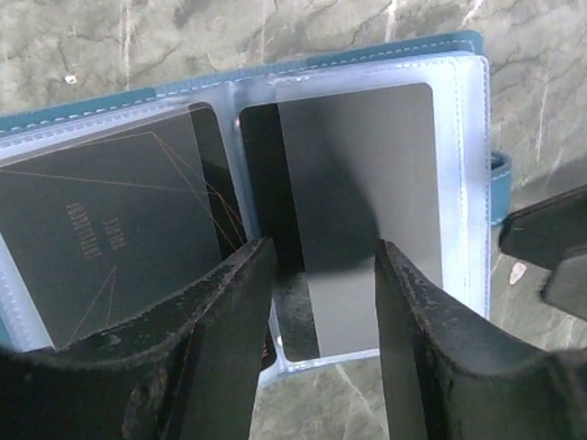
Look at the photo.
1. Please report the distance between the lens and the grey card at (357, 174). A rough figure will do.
14 cm
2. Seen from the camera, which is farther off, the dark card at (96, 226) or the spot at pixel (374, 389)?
the spot at pixel (374, 389)
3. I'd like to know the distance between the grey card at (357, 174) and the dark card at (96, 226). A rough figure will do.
7 cm
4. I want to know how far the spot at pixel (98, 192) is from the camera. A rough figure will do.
12 cm
